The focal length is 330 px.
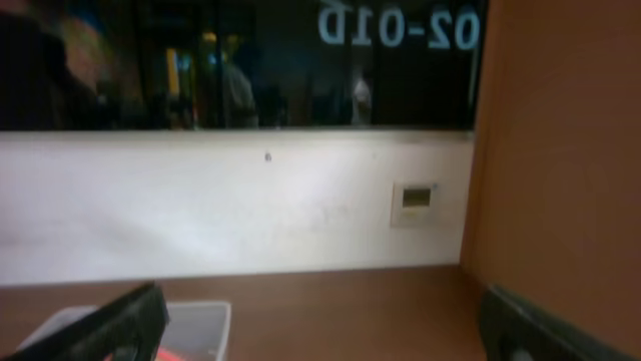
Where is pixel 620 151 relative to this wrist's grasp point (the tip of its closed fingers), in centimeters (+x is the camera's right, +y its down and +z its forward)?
(49.2, -7.9, 42.8)

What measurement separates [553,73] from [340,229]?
1.990 ft

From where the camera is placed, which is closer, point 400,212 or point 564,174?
point 564,174

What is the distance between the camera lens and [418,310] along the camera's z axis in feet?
2.536

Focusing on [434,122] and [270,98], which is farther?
[434,122]

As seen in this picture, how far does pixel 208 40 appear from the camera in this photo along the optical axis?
30.89 inches

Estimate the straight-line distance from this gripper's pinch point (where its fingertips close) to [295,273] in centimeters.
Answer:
86.3

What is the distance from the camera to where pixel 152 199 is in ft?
2.731

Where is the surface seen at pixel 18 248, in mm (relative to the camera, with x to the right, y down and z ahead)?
(-757, 174, 815)

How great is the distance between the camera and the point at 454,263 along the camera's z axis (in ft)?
3.257

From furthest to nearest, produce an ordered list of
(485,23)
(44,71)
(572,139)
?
1. (485,23)
2. (44,71)
3. (572,139)

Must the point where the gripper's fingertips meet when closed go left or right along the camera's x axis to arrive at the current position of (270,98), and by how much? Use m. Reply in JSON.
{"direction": "left", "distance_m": 0.120}

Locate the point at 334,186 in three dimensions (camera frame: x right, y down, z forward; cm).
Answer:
(4.5, 1.8, 88.7)

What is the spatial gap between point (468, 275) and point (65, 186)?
3.598ft

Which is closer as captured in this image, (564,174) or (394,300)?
(564,174)

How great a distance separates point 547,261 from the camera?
677 mm

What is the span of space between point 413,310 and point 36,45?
107.0 centimetres

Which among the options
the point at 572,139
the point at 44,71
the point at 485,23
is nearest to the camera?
the point at 572,139

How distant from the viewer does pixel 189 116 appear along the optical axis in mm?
818

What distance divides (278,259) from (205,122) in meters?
0.420

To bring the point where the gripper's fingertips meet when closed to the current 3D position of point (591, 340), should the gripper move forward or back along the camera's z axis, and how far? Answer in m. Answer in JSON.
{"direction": "back", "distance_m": 0.032}

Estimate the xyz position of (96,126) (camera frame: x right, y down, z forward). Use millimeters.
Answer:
(-543, -129, 791)

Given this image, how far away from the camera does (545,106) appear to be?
67.0cm

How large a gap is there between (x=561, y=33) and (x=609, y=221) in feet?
1.197

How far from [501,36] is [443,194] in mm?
426

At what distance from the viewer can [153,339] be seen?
3.47 inches

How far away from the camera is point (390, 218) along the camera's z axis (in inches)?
36.49
